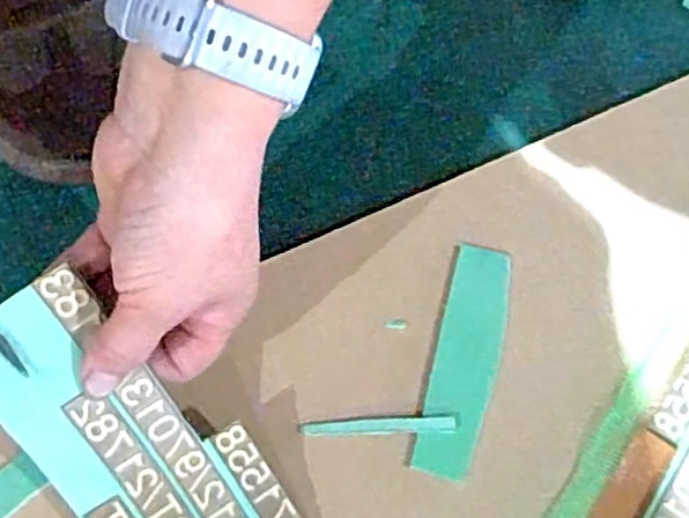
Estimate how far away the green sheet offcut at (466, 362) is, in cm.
34.0
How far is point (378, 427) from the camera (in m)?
0.33
